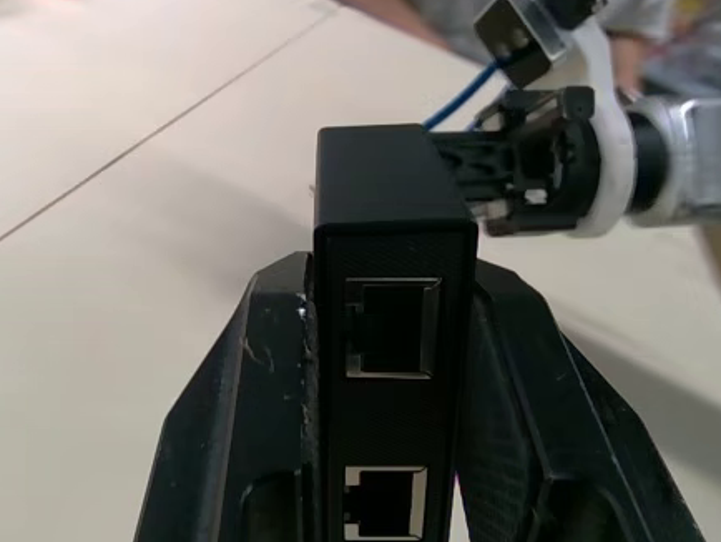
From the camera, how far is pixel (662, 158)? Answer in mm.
288 mm
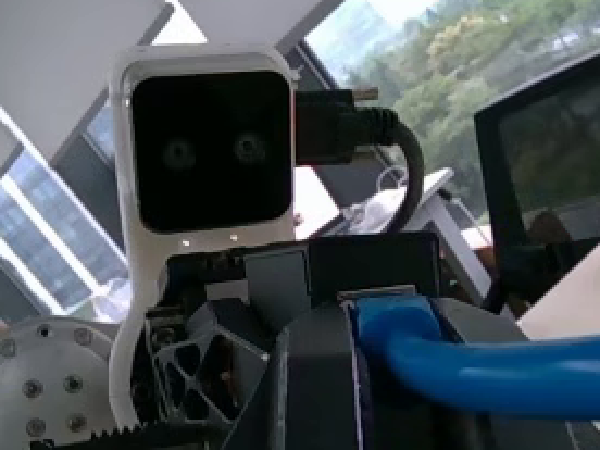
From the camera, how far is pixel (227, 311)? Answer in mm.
165 mm
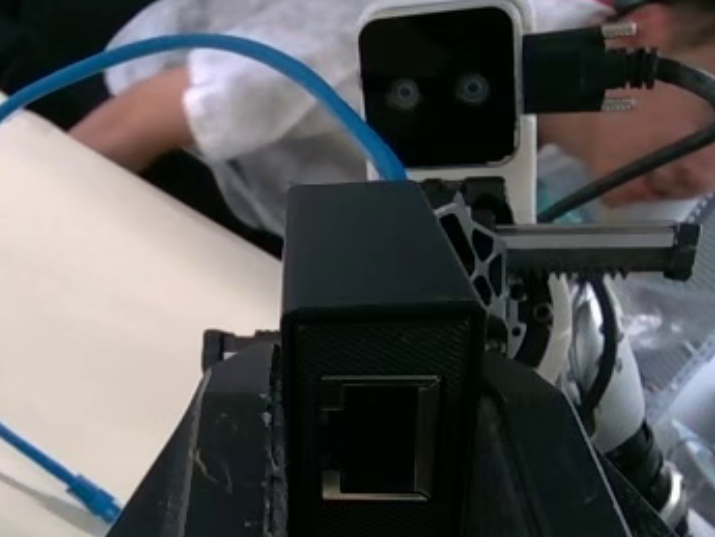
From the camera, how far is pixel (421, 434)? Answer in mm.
82 mm
